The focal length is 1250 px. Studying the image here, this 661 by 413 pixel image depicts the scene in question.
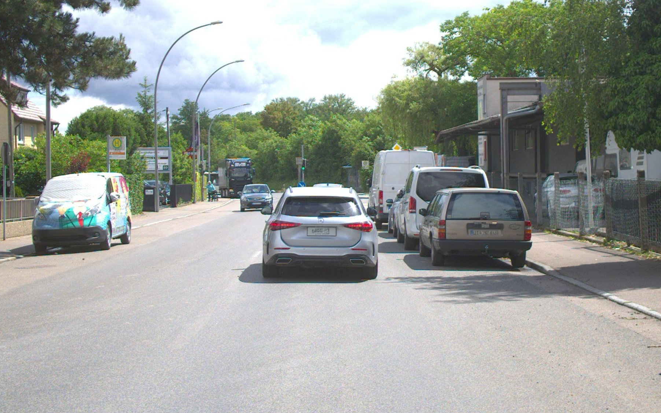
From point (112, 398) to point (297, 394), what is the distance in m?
1.31

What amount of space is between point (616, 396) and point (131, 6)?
20.0 meters

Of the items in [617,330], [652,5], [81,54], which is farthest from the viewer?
[81,54]

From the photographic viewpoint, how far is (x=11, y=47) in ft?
86.1

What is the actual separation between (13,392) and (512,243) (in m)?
13.9

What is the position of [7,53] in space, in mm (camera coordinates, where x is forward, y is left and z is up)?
(29365, 7567, 3568)

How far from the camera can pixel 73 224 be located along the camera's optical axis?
28590 mm

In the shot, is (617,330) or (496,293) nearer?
(617,330)

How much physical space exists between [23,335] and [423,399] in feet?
17.5

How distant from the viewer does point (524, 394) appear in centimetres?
910

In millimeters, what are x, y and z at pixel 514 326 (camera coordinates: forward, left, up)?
(13451, -1973, -1284)

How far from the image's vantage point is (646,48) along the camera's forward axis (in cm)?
2018

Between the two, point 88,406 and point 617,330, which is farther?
point 617,330

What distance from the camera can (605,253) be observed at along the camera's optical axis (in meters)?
24.7

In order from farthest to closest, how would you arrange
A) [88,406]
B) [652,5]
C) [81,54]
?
[81,54], [652,5], [88,406]

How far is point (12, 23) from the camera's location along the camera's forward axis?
26.4m

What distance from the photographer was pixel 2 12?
24.0 meters

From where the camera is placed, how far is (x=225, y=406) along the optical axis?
8.57 meters

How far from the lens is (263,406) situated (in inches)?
336

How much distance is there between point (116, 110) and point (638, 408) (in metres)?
49.0

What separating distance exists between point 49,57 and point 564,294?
14754 mm

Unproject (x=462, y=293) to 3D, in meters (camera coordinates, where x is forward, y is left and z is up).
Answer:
(17.58, -1.85, -1.21)

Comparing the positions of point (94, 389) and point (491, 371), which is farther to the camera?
point (491, 371)
